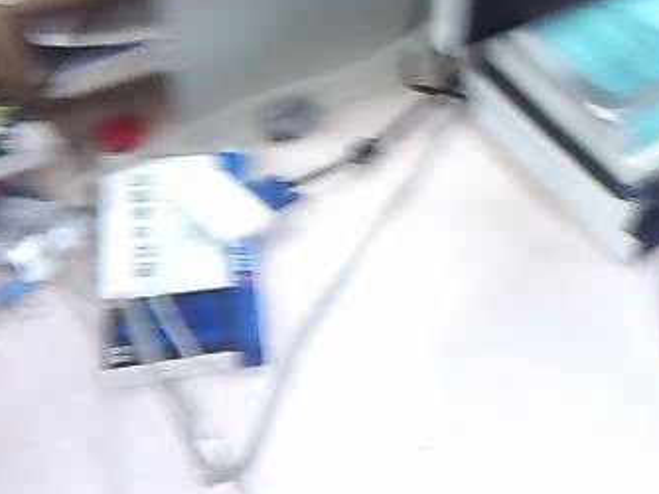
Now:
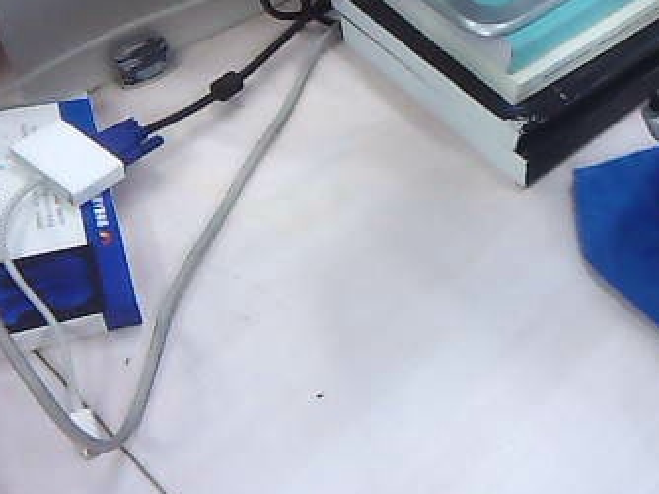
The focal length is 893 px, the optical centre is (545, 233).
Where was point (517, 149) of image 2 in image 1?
[625, 227]
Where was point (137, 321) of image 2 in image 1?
[262, 361]
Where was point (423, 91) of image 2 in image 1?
[538, 167]
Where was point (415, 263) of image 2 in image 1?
[519, 330]
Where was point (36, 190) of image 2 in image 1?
[187, 232]
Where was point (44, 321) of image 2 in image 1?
[179, 354]
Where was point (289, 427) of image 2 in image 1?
[391, 477]
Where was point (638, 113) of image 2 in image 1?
out of view
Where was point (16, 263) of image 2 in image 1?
[160, 299]
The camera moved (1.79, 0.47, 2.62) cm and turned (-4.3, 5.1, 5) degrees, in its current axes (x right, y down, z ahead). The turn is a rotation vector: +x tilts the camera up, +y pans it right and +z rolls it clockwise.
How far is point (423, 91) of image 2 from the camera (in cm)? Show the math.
Match in image 1: (538, 167)
Lens distortion: small
With the camera's turn undone = (538, 167) rotated by (4.3, -5.1, -5) degrees = (449, 103)
Parallax in x = 449 − 423 = 26 px
Pixels from centre = 449 − 545 = -96 px
Depth = (focal length × move right − pixels from centre × move ahead) ÷ parallax = (893 × 1.79 − (-96) × 2.62) ÷ 26 = (1598.47 − (-251.52)) ÷ 26 = 1849.99 ÷ 26 = 71.2 cm
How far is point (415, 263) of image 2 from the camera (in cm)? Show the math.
Match in image 1: (519, 330)
Lens distortion: small
With the camera's turn undone = (519, 330) rotated by (4.3, -5.1, -5) degrees = (445, 268)
Parallax in x = 445 − 415 = 30 px
Pixels from centre = 445 − 545 = -100 px
Depth = (focal length × move right − pixels from centre × move ahead) ÷ parallax = (893 × 1.79 − (-100) × 2.62) ÷ 30 = (1598.47 − (-262)) ÷ 30 = 1860.47 ÷ 30 = 62.0 cm
